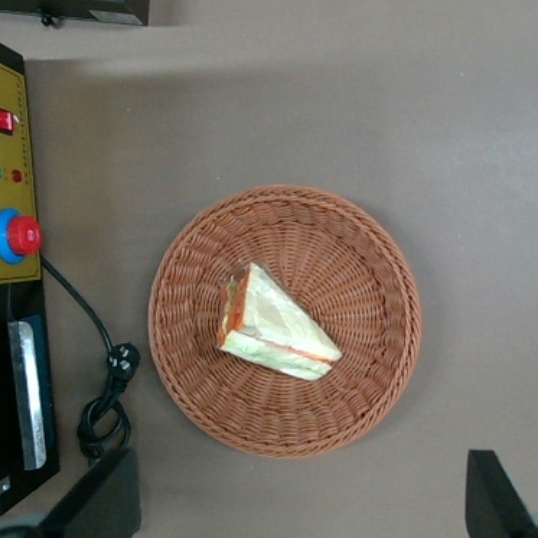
Question: How big is the sideways gap from the hand to the sandwich, and which way?
Answer: It's 2.4 in to the left.

Question: How far is it, along the gripper's heading, from the fingertips to the sandwich?
Answer: 14.9 in ahead.

